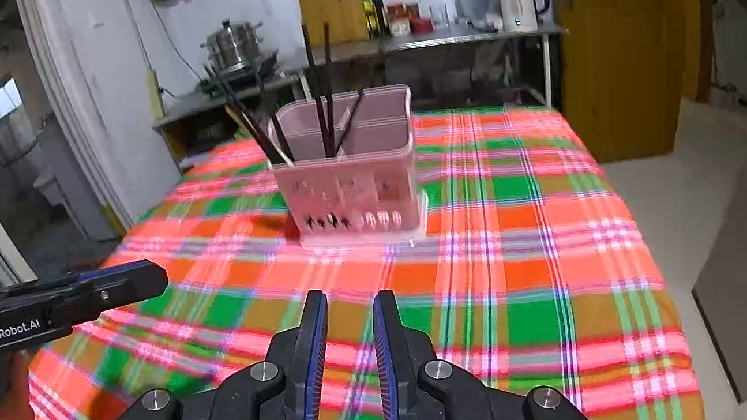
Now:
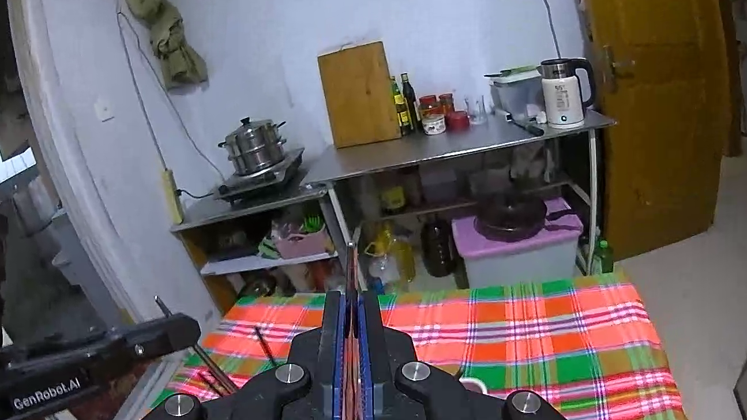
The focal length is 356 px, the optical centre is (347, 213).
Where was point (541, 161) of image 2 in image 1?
[500, 67]
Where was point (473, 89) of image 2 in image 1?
[438, 0]
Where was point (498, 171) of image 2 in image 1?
[459, 72]
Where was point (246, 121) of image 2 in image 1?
[226, 23]
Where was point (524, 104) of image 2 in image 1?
[484, 12]
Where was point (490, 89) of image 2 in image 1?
[453, 0]
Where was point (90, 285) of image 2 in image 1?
[74, 193]
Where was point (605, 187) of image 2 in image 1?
[561, 97]
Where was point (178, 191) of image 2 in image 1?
[161, 90]
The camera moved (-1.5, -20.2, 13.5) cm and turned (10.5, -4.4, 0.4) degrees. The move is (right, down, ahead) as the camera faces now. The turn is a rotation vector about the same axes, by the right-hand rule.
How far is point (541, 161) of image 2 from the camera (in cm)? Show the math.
Same point in image 1: (500, 67)
Lens distortion: too large to triangulate
Estimated depth ~ 143.0 cm
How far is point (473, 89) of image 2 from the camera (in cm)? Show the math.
Same point in image 1: (438, 0)
Lens distortion: too large to triangulate
Estimated depth ~ 147.7 cm
